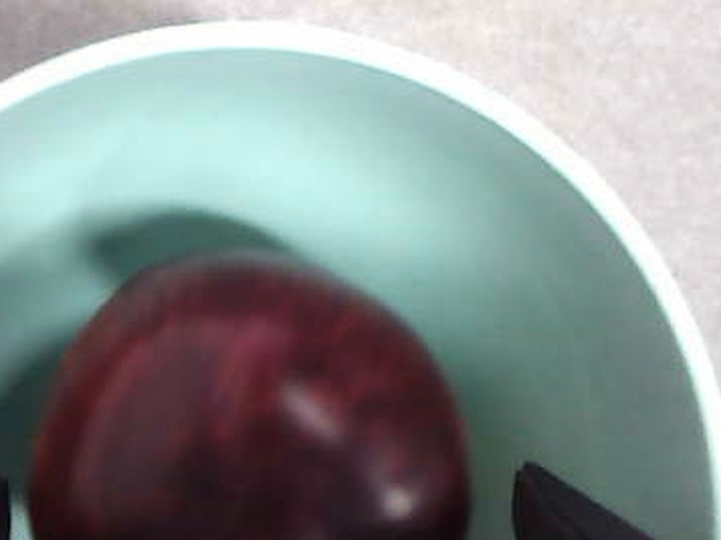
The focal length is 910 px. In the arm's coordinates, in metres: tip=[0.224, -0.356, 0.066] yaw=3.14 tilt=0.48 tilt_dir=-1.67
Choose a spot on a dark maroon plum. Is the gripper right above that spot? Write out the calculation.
Dark maroon plum: pixel (251, 397)
Spot straight below the gripper: (273, 495)
Gap right in the picture ≈ -0.003 m
Gap up in the picture ≈ 0.013 m
Picture right, in the arm's axes = (cos(yaw), sin(yaw)) = (cos(3.14), sin(3.14)) = (-1.000, 0.002)
Picture up, in the arm's axes = (-sin(yaw), cos(yaw)) = (-0.002, -1.000)
Move = gap right × picture right + gap up × picture up = -0.003 × (-1.000, 0.002) + 0.013 × (-0.002, -1.000) = (0.003, -0.013) m
Goal = tip + move = (0.224, -0.356) + (0.003, -0.013) = (0.227, -0.369) m
Distance to move = √(0.003² + (-0.013)²) = 0.013 m
Lined up (within 0.02 m)? 0.013 < 0.02, so yes
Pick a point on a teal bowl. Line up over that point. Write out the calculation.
Teal bowl: pixel (211, 41)
Spot straight below the gripper: (273, 495)
Gap right in the picture ≈ -0.008 m
Gap up in the picture ≈ 0.056 m
Picture right, in the arm's axes = (cos(yaw), sin(yaw)) = (cos(3.14), sin(3.14)) = (-1.000, 0.002)
Picture up, in the arm's axes = (-sin(yaw), cos(yaw)) = (-0.002, -1.000)
Move = gap right × picture right + gap up × picture up = -0.008 × (-1.000, 0.002) + 0.056 × (-0.002, -1.000) = (0.008, -0.056) m
Goal = tip + move = (0.224, -0.356) + (0.008, -0.056) = (0.232, -0.412) m
Distance to move = √(0.008² + (-0.056)²) = 0.057 m
Already lined up (within 0.02 m)? 0.057 ≥ 0.02, so no
